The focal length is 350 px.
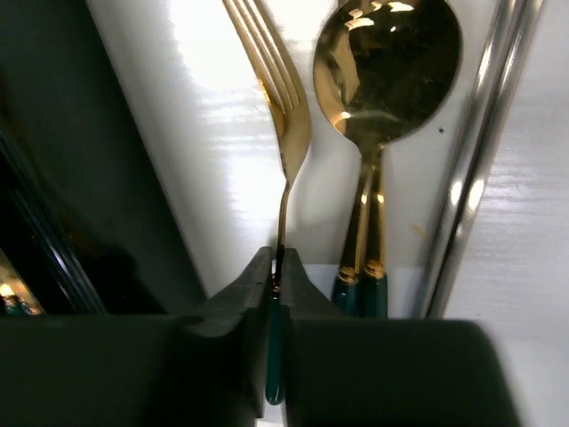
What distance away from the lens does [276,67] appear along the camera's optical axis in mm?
110

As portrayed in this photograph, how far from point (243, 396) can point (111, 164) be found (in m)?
0.090

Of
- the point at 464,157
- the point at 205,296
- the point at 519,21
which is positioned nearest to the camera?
the point at 519,21

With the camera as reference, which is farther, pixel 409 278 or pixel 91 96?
pixel 409 278

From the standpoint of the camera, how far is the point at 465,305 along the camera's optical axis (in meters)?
0.142

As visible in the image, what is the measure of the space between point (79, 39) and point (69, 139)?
3.4 centimetres

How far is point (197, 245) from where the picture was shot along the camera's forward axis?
0.516 feet

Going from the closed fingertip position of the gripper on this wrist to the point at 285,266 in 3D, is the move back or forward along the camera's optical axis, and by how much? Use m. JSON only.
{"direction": "back", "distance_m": 0.031}

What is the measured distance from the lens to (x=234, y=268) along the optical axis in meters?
0.159

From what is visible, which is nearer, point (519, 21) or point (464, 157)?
point (519, 21)

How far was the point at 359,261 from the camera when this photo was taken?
0.134 meters

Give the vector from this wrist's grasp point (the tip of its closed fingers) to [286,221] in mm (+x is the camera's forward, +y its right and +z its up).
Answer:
(-8, 4, 15)

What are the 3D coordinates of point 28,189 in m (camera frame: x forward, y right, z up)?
(0.093, -0.071, 0.006)

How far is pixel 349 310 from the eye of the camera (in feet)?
0.458

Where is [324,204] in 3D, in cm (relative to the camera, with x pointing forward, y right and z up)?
(13.4, 1.2, 0.3)

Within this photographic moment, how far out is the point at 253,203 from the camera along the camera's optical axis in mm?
140

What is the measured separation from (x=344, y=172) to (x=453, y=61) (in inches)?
1.89

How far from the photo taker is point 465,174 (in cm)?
11.7

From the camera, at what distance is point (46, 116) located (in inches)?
3.82

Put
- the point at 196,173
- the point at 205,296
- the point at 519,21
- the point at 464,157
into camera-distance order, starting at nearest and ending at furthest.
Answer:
the point at 519,21 → the point at 464,157 → the point at 196,173 → the point at 205,296

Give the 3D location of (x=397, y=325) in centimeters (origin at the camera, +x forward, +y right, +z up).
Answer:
(3.3, 1.0, -1.1)

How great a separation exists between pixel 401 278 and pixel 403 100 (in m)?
0.073

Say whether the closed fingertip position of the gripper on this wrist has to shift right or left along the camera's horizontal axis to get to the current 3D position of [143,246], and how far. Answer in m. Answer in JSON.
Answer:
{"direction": "left", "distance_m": 0.050}

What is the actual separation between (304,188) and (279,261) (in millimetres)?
30

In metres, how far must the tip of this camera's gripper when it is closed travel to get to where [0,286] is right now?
0.156

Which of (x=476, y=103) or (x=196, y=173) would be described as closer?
(x=476, y=103)

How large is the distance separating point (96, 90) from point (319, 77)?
0.074 meters
